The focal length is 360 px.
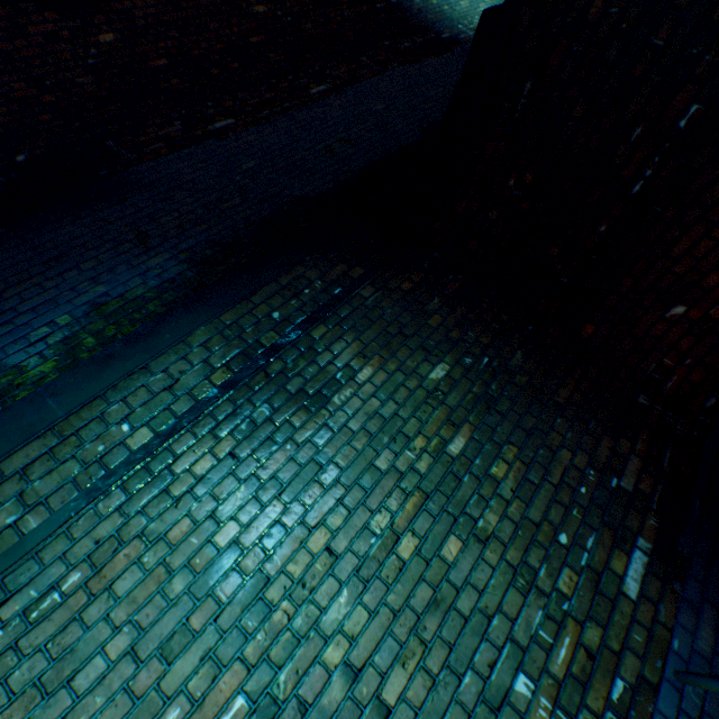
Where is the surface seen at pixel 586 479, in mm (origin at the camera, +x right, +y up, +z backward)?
(1397, -735, -2207)

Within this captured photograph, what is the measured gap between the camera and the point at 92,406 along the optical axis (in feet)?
6.98

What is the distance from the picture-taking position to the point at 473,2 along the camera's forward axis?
288 inches

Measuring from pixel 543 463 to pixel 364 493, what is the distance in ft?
3.73

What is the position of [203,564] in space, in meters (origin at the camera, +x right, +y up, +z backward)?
(-0.76, -1.00, -1.76)

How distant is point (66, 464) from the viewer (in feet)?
6.36

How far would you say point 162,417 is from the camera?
2.13m

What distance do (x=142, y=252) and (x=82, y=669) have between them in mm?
2576

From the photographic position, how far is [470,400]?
7.94ft

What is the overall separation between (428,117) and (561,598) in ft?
17.0

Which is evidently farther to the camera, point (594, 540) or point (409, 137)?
point (409, 137)

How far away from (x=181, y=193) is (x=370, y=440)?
9.26 ft

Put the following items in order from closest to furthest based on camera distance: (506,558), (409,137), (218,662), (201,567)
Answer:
(218,662) < (201,567) < (506,558) < (409,137)

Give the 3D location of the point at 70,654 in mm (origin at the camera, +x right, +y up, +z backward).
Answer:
(-1234, -1258, -1533)

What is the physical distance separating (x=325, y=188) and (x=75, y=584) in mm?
3473

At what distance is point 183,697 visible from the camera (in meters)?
1.50

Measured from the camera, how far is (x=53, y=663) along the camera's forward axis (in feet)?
4.95

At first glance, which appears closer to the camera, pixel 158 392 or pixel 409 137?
pixel 158 392

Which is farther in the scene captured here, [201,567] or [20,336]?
[20,336]

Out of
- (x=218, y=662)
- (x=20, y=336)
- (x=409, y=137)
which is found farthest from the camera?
(x=409, y=137)

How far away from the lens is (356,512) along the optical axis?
77.3 inches

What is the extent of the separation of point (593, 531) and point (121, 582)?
2.47m

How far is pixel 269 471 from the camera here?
80.0 inches
